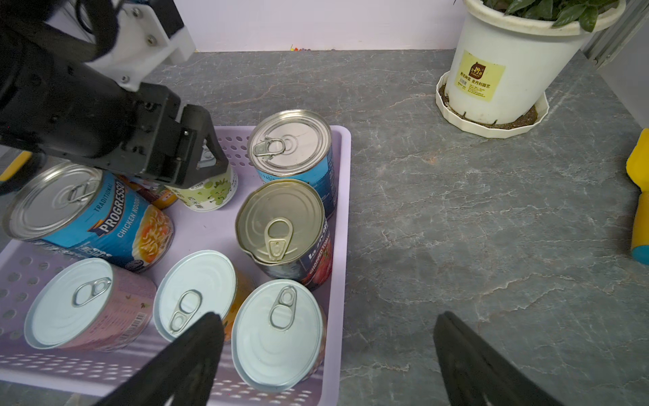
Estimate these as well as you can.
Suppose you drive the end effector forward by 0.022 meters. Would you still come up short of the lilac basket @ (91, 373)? Yes.
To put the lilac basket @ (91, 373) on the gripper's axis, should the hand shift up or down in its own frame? Down.
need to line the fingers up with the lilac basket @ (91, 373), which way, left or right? Left.
